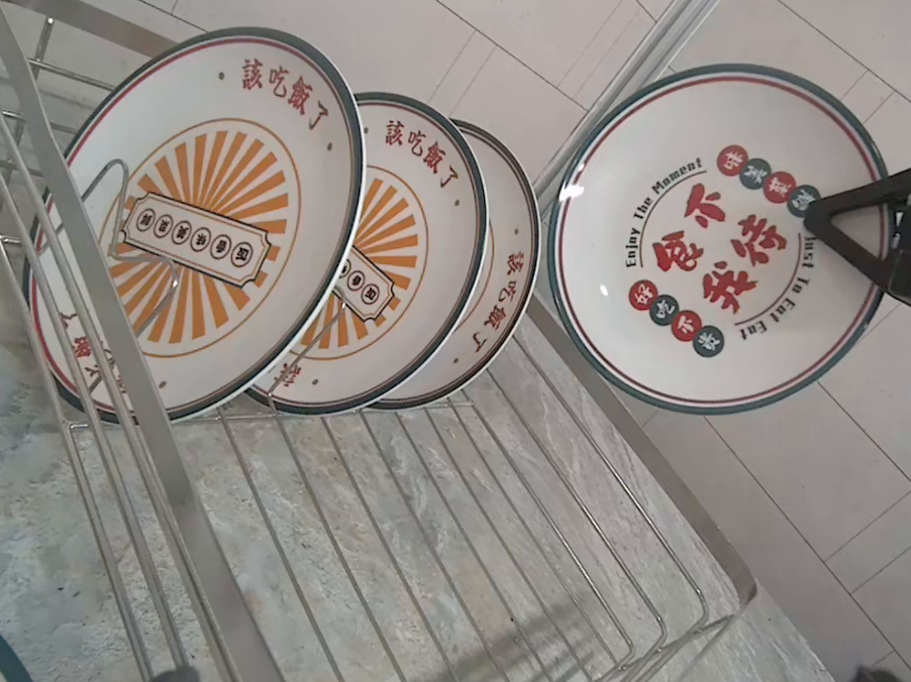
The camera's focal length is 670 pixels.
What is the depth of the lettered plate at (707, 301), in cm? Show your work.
Physical span ≈ 20.0 cm
Edges: (708, 412), (722, 64)
Span in pixels = √((722 − 708)² + (412 − 64)²) = 348 px
Depth = focal length × physical span / span in pixels = 670 × 20.0 / 348 = 38.5 cm
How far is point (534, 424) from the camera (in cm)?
60.8
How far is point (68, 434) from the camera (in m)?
0.30
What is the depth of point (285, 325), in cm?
27.3
